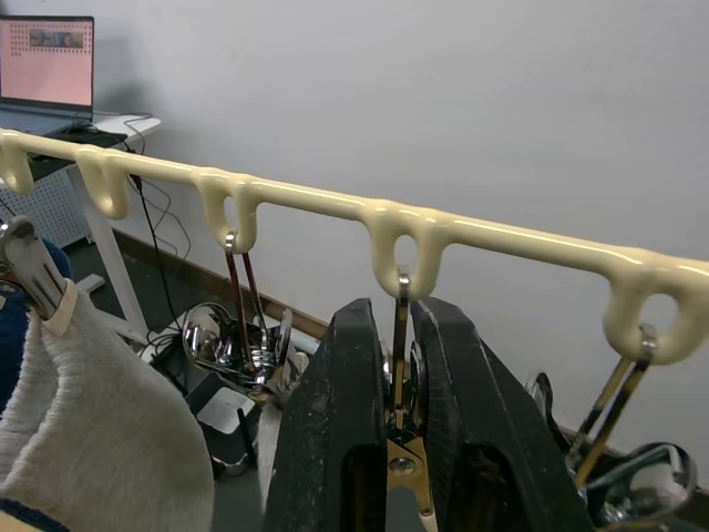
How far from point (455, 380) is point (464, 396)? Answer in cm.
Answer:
0.3 cm.
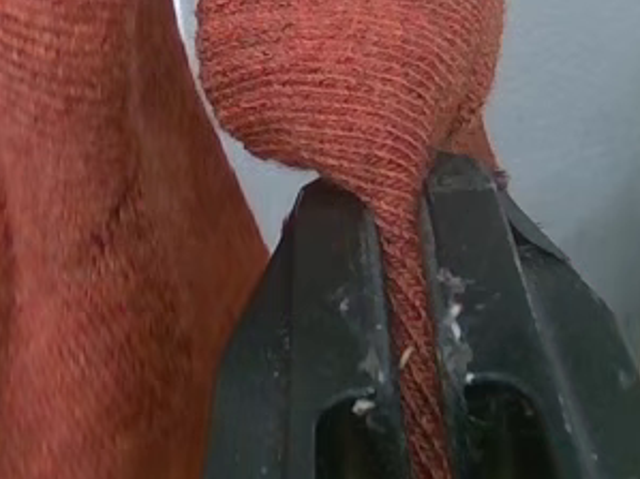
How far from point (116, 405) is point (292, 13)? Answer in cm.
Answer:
4.7 cm.
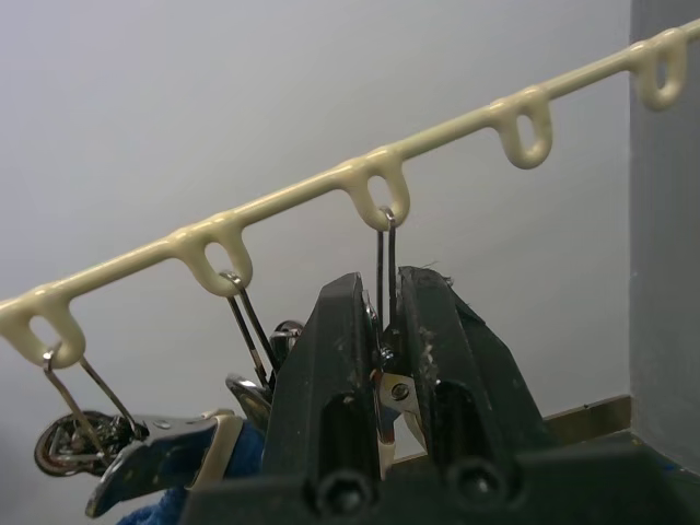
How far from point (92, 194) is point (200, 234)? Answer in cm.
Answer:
75.2 cm.
